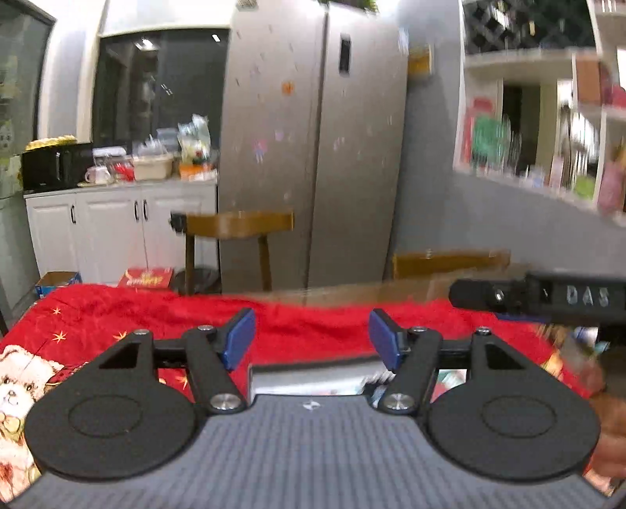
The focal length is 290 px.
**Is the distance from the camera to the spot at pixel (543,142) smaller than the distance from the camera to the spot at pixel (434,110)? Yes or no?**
no

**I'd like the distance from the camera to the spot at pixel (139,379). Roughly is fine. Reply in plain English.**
The distance between the lens and the spot at pixel (139,379) is 6cm.

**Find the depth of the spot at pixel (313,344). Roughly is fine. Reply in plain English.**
In this image, the depth of the spot at pixel (313,344) is roughly 40cm.

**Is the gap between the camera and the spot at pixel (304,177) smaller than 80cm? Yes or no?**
no

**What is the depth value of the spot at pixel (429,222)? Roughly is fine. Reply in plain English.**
The depth of the spot at pixel (429,222) is 138cm.

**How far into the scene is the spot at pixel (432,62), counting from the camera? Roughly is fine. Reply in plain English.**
The camera sees the spot at pixel (432,62) at a depth of 119cm.

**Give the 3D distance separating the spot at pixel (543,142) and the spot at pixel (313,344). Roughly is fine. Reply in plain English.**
distance from the spot at pixel (543,142) to the spot at pixel (313,344) is roughly 217cm

